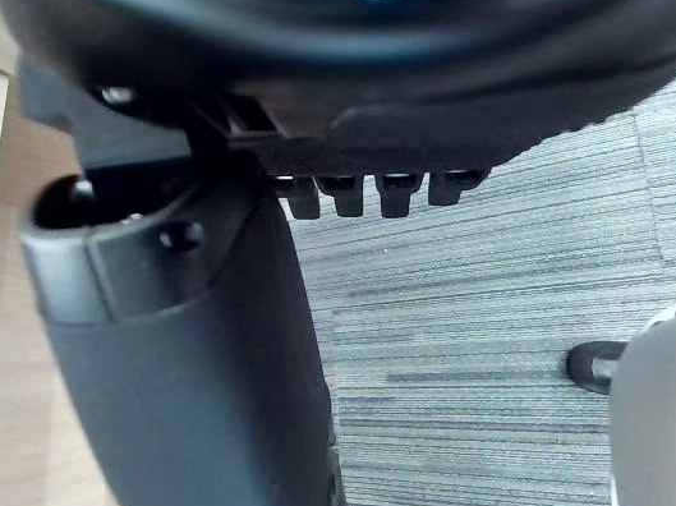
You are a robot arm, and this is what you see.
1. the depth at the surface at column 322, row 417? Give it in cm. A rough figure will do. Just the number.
8
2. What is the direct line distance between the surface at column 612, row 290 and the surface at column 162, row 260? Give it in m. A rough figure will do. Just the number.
0.61
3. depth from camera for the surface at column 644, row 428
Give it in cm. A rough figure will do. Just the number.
13
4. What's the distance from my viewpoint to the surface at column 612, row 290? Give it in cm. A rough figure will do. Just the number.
52
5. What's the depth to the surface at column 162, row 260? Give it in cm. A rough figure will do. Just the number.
5
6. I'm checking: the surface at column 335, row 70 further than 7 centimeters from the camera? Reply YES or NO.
NO
